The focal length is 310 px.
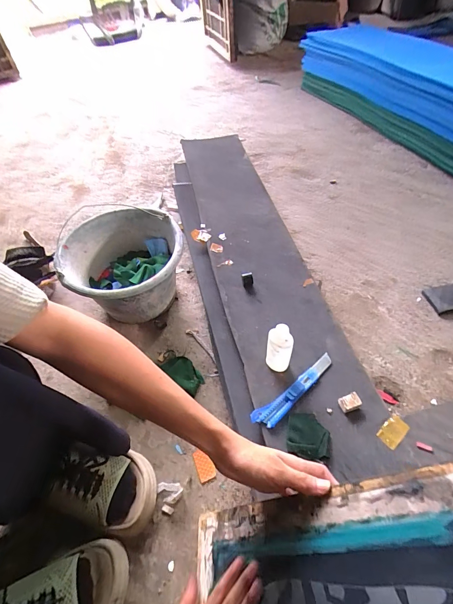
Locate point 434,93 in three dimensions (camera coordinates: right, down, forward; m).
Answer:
(0.652, -0.652, 0.963)

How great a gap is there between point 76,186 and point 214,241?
642 mm

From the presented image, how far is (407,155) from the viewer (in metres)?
1.059

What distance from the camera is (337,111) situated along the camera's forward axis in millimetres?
1321

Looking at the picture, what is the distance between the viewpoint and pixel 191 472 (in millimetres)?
478

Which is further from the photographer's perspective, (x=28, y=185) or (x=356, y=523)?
(x=28, y=185)

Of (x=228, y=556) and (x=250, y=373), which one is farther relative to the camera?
(x=250, y=373)

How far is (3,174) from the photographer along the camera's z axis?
3.873 ft

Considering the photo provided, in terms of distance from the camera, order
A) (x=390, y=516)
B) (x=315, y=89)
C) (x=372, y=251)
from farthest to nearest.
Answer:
(x=315, y=89)
(x=372, y=251)
(x=390, y=516)

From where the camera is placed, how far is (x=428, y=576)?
220 mm

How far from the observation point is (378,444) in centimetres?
43.2

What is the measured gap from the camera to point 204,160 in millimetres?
1019

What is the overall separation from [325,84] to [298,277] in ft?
4.035

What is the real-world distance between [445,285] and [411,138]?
676mm

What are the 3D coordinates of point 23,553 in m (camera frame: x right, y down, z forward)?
(-0.275, 0.340, 0.416)

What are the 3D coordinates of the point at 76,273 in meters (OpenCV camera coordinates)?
(-0.301, -0.056, 0.616)

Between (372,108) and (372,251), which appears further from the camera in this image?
(372,108)

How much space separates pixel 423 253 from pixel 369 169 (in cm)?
42.4

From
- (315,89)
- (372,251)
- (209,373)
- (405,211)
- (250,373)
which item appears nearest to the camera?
(250,373)

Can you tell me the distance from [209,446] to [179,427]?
0.037m

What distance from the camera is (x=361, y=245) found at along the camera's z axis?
774 millimetres

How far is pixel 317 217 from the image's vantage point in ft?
2.845

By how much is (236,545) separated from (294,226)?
2.348 feet
